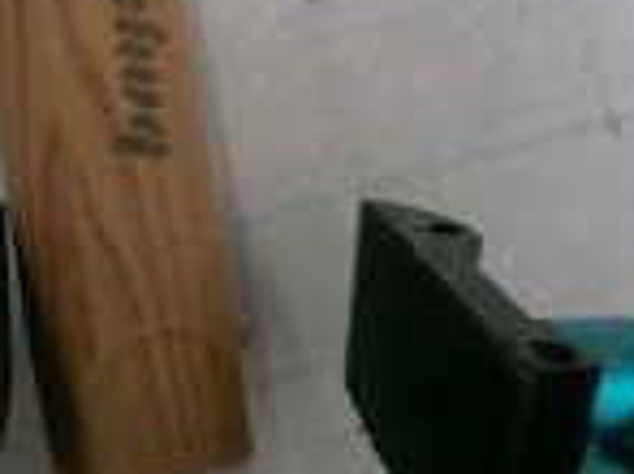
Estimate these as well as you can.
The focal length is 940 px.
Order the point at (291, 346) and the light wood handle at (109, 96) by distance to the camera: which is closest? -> The light wood handle at (109, 96)
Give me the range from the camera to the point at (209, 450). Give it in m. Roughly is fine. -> Approximately 0.09 m
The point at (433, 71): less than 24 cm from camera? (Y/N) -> Y
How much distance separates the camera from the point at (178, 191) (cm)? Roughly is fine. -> Approximately 9 cm
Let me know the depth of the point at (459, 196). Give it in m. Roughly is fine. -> Approximately 0.12 m
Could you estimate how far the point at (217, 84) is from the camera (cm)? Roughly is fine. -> Approximately 12 cm
